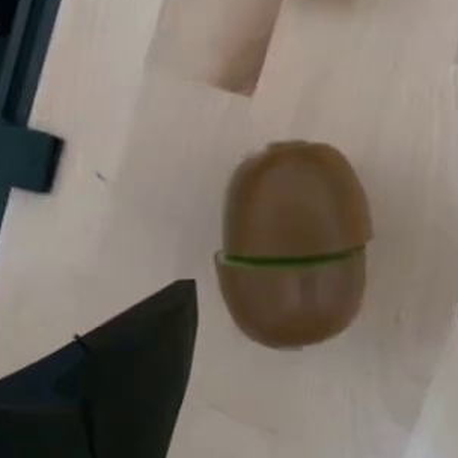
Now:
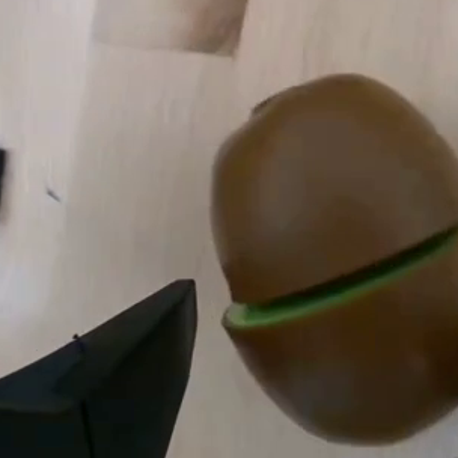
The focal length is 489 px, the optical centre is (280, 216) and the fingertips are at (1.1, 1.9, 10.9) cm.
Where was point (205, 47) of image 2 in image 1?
[231, 87]
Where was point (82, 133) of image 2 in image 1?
[129, 135]
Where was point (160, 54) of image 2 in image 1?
[196, 86]
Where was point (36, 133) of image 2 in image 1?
[91, 129]
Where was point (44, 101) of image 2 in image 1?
[100, 106]
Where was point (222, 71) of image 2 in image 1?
[241, 106]
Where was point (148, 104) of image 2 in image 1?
[184, 121]
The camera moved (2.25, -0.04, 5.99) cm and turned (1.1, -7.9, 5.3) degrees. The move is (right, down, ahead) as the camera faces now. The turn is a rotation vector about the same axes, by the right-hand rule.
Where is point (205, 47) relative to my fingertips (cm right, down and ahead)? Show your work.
Match in image 1: (231, 87)
Lens distortion: small
With the camera's turn undone = (231, 87) rotated by (-1.1, 7.9, -5.3) degrees = (287, 100)
Disparity in x = 287 − 205 = 82 px
Pixels from centre = 287 − 280 = 7 px
Depth = (focal length × move right − pixels from centre × move ahead) ÷ disparity = (489 × 2.25 − 7 × 5.99) ÷ 82 = (1100.25 − 41.93) ÷ 82 = 1058.32 ÷ 82 = 12.9 cm
Right of the camera = (x − centre x) × depth ÷ focal length = (205 − 280) × 12.9 ÷ 489 = -2.0 cm
Down from the camera = (y − centre y) × depth ÷ focal length = (47 − 216) × 12.9 ÷ 489 = -4.5 cm
From the fingertips = (right, down, depth) − fingertips = (-2.0, -4.5, 12.9) − (1.1, 1.9, 10.9) = (-3.1, -6.4, 2.0) cm
Between the fingers? no
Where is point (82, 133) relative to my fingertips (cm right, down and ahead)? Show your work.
Match in image 1: (129, 135)
Lens distortion: small
With the camera's turn undone = (129, 135) rotated by (-1.1, 7.9, -5.3) degrees = (194, 158)
Disparity in x = 194 − 82 = 112 px
Pixels from centre = 194 − 280 = -86 px
Depth = (focal length × move right − pixels from centre × move ahead) ÷ disparity = (489 × 2.25 − (-86) × 5.99) ÷ 112 = (1100.25 − (-515.14)) ÷ 112 = 1615.39 ÷ 112 = 14.4 cm
Right of the camera = (x − centre x) × depth ÷ focal length = (82 − 280) × 14.4 ÷ 489 = -5.8 cm
Down from the camera = (y − centre y) × depth ÷ focal length = (133 − 216) × 14.4 ÷ 489 = -2.4 cm
From the fingertips = (right, down, depth) − fingertips = (-5.8, -2.4, 14.4) − (1.1, 1.9, 10.9) = (-6.9, -4.3, 3.5) cm
Between the fingers? no
